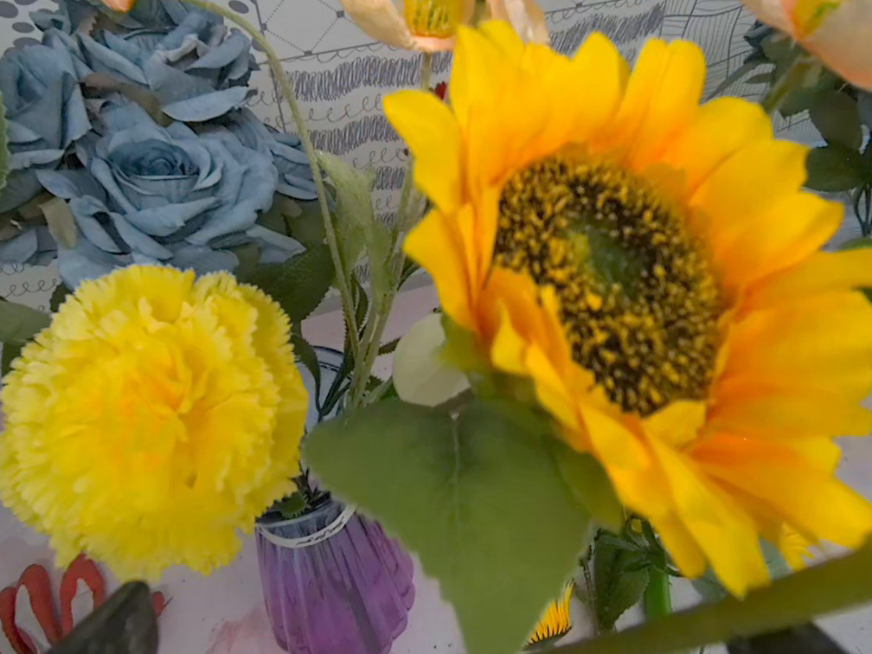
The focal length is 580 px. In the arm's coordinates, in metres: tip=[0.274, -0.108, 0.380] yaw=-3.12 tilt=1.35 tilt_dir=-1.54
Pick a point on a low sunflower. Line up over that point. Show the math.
Low sunflower: at (576, 302)
Where the gripper would land: (441, 612)
Gap right in the picture ≈ 0.026 m
Gap up in the picture ≈ 0.035 m
Picture right, in the arm's axes = (cos(yaw), sin(yaw)) = (cos(-3.12), sin(-3.12)) = (-1.000, -0.022)
Picture up, in the arm's axes = (-sin(yaw), cos(yaw)) = (0.022, -1.000)
Move = gap right * picture right + gap up * picture up = 0.026 * (-1.000, -0.022) + 0.035 * (0.022, -1.000) = (-0.025, -0.036) m
Goal = tip + move = (0.274, -0.108) + (-0.025, -0.036) = (0.249, -0.144) m
Length of the move = sqrt((-0.025)^2 + (-0.036)^2) = 0.044 m
Lined up before the move (within 0.02 m)? 0.044 >= 0.02, so no
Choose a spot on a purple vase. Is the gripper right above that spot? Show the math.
Purple vase: at (340, 593)
Where the gripper would land: (441, 612)
Gap right in the picture ≈ -0.073 m
Gap up in the picture ≈ 0.118 m
Picture right, in the arm's axes = (cos(yaw), sin(yaw)) = (cos(-3.12), sin(-3.12)) = (-1.000, -0.022)
Picture up, in the arm's axes = (-sin(yaw), cos(yaw)) = (0.022, -1.000)
Move = gap right * picture right + gap up * picture up = -0.073 * (-1.000, -0.022) + 0.118 * (0.022, -1.000) = (0.076, -0.116) m
Goal = tip + move = (0.274, -0.108) + (0.076, -0.116) = (0.350, -0.224) m
Length of the move = sqrt(0.076^2 + (-0.116)^2) = 0.139 m
Lined up (within 0.02 m)? 0.139 >= 0.02, so no
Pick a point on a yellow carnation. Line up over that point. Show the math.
Yellow carnation: at (155, 399)
Where the gripper would land: (441, 612)
Gap right in the picture ≈ -0.073 m
Gap up in the picture ≈ 0.057 m
Picture right, in the arm's axes = (cos(yaw), sin(yaw)) = (cos(-3.12), sin(-3.12)) = (-1.000, -0.022)
Picture up, in the arm's axes = (-sin(yaw), cos(yaw)) = (0.022, -1.000)
Move = gap right * picture right + gap up * picture up = -0.073 * (-1.000, -0.022) + 0.057 * (0.022, -1.000) = (0.074, -0.055) m
Goal = tip + move = (0.274, -0.108) + (0.074, -0.055) = (0.348, -0.163) m
Length of the move = sqrt(0.074^2 + (-0.055)^2) = 0.092 m
Lined up before the move (within 0.02 m)? 0.092 >= 0.02, so no
